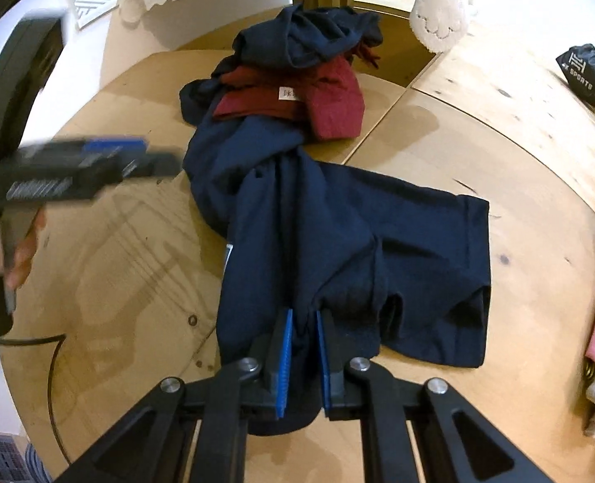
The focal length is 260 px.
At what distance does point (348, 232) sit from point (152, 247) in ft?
0.62

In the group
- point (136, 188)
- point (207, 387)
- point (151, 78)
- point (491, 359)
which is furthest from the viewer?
point (151, 78)

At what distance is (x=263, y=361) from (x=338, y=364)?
0.083 feet

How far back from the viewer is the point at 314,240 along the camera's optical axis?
0.454 ft

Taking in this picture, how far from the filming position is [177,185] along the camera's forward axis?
25.5 centimetres

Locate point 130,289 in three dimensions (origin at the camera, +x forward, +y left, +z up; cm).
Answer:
(20.3, 16.2, -4.5)

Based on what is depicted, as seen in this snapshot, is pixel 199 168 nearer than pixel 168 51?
Yes

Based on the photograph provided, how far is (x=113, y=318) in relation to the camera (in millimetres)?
191

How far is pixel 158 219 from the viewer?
9.30 inches

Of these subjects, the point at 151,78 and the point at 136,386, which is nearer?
the point at 136,386

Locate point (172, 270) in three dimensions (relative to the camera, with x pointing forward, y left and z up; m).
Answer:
(0.209, 0.113, -0.026)

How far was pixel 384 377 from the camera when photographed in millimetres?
66

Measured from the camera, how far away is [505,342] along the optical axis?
0.490ft

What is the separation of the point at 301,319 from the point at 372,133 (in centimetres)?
23.6

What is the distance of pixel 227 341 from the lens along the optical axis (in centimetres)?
13.0

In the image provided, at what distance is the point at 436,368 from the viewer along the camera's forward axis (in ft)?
0.49

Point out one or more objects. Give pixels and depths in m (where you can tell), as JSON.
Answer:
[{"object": "cable", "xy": [51, 373]}, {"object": "black bag", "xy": [584, 75]}, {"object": "dark red garment", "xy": [332, 95]}, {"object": "dark navy garment", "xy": [303, 41]}, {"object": "navy T-shirt", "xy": [344, 229], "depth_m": 0.147}]

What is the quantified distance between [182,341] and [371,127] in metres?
0.30
